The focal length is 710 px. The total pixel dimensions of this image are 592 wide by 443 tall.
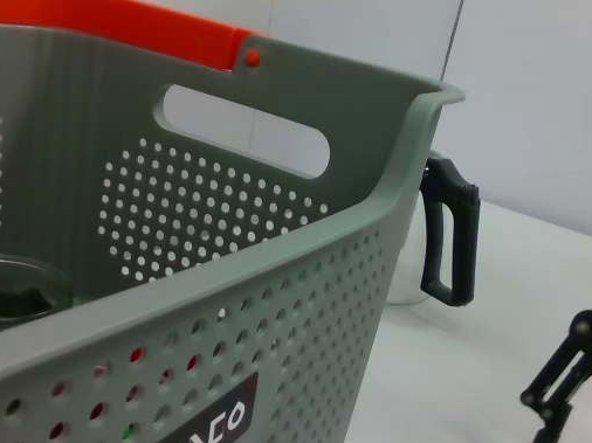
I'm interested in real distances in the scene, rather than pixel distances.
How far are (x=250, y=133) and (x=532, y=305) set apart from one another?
0.290m

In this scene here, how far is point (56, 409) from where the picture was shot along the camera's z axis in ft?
0.471

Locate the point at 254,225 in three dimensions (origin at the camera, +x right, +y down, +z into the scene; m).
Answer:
(-0.023, 0.002, 0.392)

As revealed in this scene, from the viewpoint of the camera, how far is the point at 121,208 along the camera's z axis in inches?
16.95

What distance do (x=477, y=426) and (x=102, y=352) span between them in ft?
1.056

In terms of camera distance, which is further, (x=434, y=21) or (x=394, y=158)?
(x=434, y=21)

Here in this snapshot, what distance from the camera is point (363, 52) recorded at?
0.758 metres

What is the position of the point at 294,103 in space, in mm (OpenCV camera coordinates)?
(-1, -60, 367)

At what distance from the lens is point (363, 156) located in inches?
13.65

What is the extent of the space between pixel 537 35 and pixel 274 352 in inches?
28.95

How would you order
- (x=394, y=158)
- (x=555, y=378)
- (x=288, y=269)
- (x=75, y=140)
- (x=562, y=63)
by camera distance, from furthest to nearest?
(x=562, y=63) → (x=75, y=140) → (x=555, y=378) → (x=394, y=158) → (x=288, y=269)

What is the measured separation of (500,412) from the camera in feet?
1.436

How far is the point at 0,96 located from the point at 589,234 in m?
0.705

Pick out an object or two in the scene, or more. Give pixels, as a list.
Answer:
- bin wall (293, 267)
- black-handled glass jug (451, 232)

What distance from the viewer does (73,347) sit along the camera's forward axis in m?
0.132

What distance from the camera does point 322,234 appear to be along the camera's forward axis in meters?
0.210

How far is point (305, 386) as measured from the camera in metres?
0.257

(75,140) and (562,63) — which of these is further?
(562,63)
